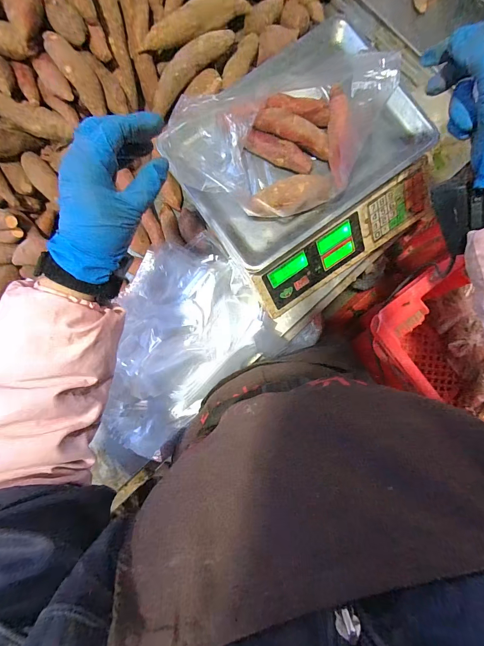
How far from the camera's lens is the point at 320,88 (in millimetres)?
412

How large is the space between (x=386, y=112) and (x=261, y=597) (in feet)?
1.777

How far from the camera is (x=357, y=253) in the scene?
516mm

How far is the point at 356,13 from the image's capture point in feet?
1.798

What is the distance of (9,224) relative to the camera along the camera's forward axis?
0.470 metres

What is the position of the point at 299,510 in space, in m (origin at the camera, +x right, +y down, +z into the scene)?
(0.033, 0.107, 0.172)

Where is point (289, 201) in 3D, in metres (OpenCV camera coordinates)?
(0.062, -0.158, 0.401)

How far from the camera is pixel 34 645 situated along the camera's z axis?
12.8 cm

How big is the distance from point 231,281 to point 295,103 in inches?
10.25

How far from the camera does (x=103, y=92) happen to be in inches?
16.91

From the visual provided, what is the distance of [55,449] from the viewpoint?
24.5 centimetres

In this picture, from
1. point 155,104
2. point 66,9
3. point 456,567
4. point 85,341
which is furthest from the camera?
point 155,104

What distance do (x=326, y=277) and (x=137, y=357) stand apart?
0.329 metres

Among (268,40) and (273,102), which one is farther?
(268,40)

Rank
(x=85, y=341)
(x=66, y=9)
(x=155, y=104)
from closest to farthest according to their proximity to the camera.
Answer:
1. (x=85, y=341)
2. (x=66, y=9)
3. (x=155, y=104)

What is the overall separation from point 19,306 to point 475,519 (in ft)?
1.031

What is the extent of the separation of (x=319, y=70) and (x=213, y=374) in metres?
0.454

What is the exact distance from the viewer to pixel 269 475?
193 millimetres

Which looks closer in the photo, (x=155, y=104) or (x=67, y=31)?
(x=67, y=31)

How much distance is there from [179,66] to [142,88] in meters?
0.067

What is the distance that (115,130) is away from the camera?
0.789 feet

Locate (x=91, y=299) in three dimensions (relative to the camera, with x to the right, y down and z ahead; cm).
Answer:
(-12.8, -1.9, 26.3)
